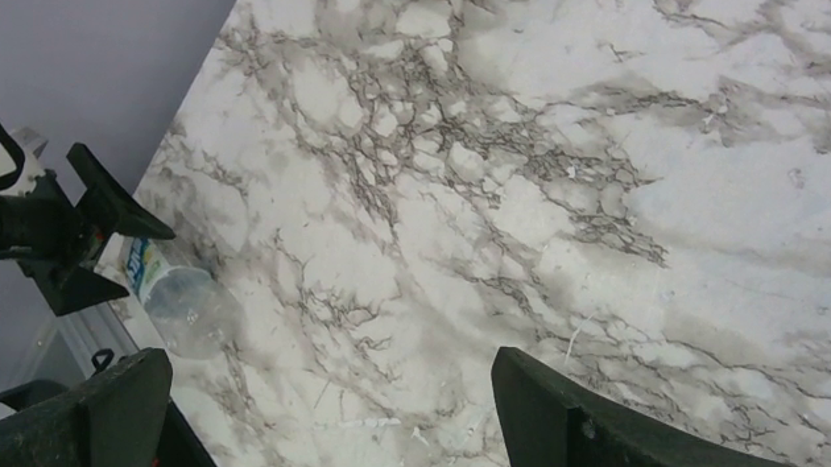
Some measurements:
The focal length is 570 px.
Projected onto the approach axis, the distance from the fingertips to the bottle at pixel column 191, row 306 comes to 10.3 in.
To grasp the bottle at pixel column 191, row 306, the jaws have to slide left.
